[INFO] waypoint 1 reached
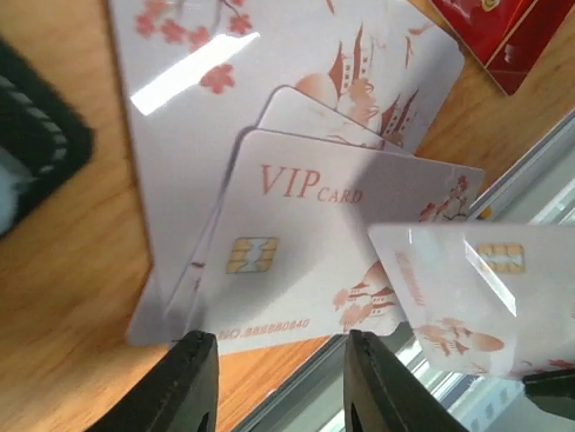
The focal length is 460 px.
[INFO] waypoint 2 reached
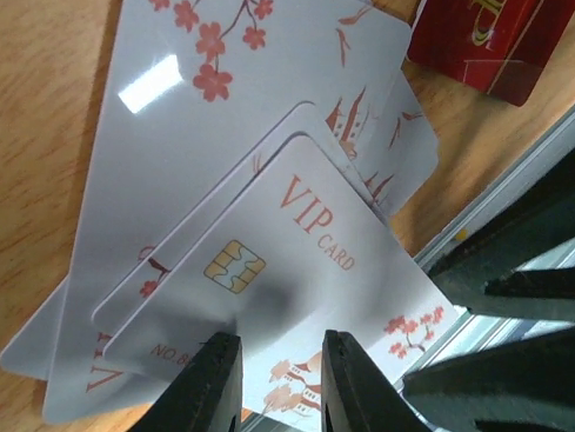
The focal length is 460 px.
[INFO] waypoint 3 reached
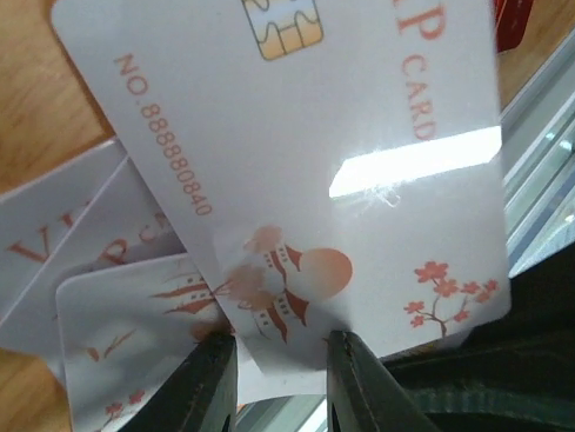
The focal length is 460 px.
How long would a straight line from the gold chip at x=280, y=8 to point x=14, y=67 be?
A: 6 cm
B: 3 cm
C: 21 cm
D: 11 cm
B
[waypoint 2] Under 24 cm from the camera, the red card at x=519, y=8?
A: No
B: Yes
B
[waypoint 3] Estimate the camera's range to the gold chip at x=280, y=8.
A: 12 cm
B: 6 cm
B
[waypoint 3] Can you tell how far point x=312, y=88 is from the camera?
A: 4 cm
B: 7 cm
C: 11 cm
B
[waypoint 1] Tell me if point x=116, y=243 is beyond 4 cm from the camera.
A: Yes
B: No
A
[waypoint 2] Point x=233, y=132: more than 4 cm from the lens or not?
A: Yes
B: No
A
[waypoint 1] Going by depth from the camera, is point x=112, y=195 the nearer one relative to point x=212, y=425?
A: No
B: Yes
B
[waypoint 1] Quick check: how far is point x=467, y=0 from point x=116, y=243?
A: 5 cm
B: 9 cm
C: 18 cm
B
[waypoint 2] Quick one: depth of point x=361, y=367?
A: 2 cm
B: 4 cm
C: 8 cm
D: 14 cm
C
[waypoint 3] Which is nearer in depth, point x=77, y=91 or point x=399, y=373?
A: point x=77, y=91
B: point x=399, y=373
A
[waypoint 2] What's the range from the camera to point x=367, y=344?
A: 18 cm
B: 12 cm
B
